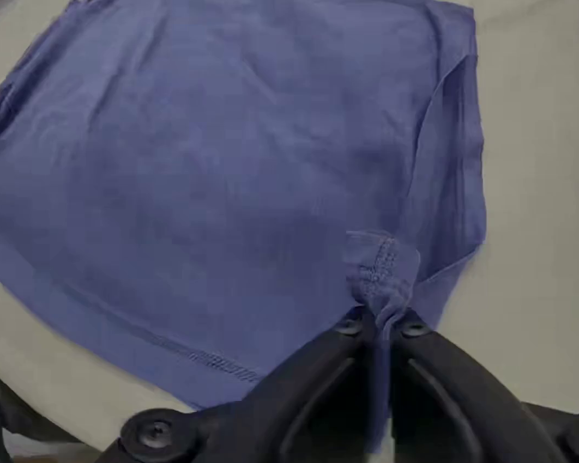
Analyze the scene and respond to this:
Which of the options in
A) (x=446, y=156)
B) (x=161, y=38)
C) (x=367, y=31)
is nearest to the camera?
(x=446, y=156)

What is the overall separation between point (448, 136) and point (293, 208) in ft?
0.383

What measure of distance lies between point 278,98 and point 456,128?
0.429 feet

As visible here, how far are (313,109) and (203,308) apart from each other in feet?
0.488

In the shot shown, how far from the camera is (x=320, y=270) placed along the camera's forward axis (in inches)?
7.88

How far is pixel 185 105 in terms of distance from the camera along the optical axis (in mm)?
221

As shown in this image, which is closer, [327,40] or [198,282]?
[198,282]

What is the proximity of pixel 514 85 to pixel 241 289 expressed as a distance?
0.839 ft

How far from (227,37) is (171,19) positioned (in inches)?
3.68

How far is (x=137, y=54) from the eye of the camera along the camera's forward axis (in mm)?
256

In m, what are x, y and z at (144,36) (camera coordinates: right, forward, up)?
(-0.169, 0.268, 0.189)

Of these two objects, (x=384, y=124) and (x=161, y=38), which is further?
(x=161, y=38)

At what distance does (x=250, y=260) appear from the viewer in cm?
20.3

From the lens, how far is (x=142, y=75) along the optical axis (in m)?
0.241

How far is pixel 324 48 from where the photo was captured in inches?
8.66

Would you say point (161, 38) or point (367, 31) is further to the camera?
point (161, 38)

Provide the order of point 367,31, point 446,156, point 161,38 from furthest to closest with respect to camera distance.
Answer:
point 161,38, point 367,31, point 446,156

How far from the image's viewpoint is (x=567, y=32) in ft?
0.655

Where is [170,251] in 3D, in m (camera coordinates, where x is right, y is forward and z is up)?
(-0.076, 0.193, -0.015)

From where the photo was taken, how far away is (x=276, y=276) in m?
0.204

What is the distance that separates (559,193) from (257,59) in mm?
257

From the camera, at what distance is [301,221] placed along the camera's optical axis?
209 millimetres

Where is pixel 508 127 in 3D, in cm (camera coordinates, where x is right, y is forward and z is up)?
(15.6, 17.3, 7.2)
